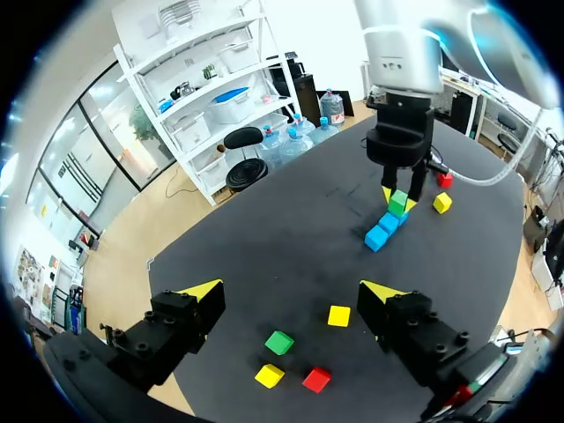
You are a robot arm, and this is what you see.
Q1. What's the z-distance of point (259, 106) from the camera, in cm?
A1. about 146.7 cm

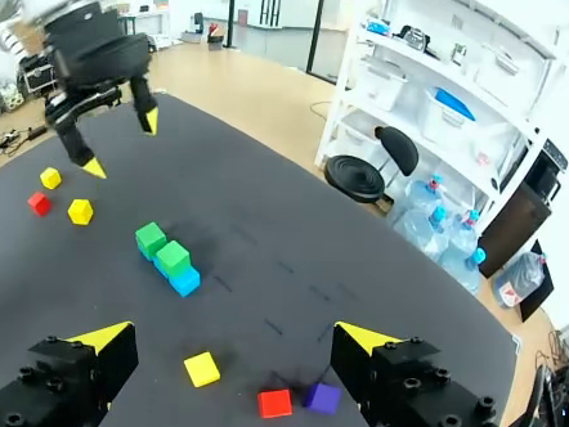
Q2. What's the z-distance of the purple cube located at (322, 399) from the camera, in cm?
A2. about 24.6 cm

